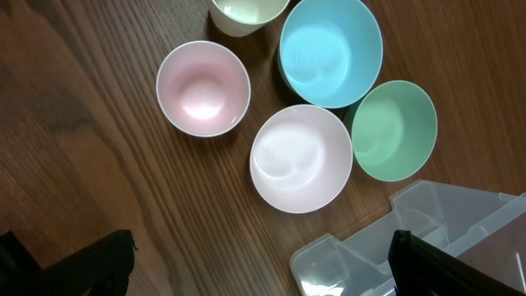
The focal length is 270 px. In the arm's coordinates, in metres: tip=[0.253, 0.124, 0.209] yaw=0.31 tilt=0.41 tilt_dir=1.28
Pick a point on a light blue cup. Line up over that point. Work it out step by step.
Light blue cup: pixel (331, 48)
Spot straight below the gripper: (216, 154)
Gap right in the picture: about 0.138 m
Gap up in the picture: about 0.127 m
Picture right, in the arm's axes = (cos(yaw), sin(yaw)) = (cos(0.31), sin(0.31)) = (0.952, 0.305)
Picture up, in the arm's axes = (-sin(yaw), cos(yaw)) = (-0.305, 0.952)
Move = gap right * picture right + gap up * picture up = 0.138 * (0.952, 0.305) + 0.127 * (-0.305, 0.952) = (0.093, 0.163) m
Goal = tip + move = (0.253, 0.124) + (0.093, 0.163) = (0.346, 0.287) m
Distance to move = sqrt(0.093^2 + 0.163^2) = 0.188 m
Lined up before moving (within 0.02 m)? 0.188 >= 0.02, so no
